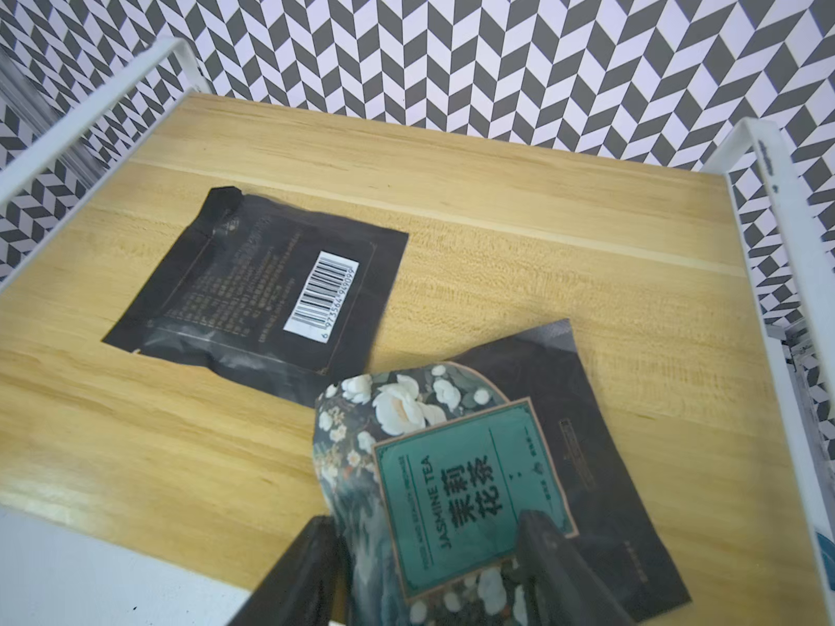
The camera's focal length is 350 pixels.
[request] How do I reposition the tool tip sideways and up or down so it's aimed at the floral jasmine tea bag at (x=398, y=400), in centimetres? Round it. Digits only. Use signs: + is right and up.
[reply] (0, 3)
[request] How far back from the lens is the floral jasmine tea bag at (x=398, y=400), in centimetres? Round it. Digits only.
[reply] 9
